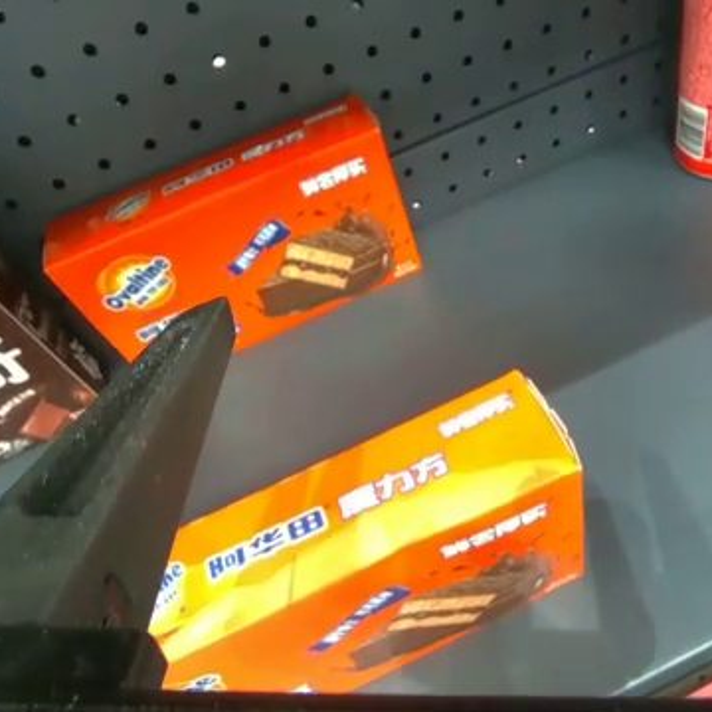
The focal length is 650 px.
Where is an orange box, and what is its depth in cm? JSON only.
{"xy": [267, 228], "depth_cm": 33.8}
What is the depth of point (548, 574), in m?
0.245
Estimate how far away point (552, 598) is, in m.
0.263
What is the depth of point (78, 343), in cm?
36.9
